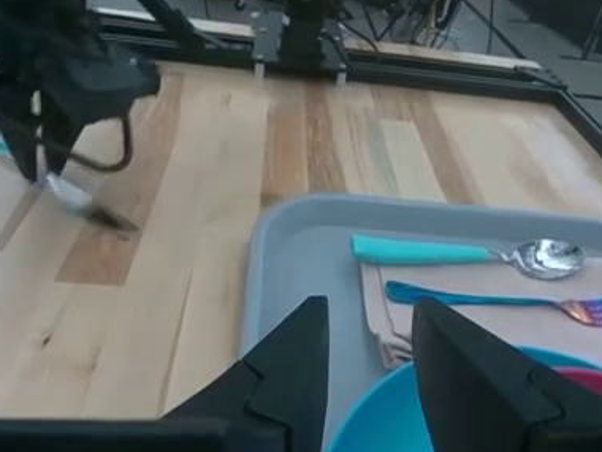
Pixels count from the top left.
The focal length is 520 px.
What's the camera's distance to point (601, 26) (inches)? Just the number.
=> 140.5
Say which is more distant from the camera: point (510, 141) or the tray at pixel (287, 256).
=> point (510, 141)
Find the depth of point (70, 21). In inches, please. Just the number.
=> 13.6
Is point (54, 335) nearer than 20 inches to the camera or not?
=> Yes.
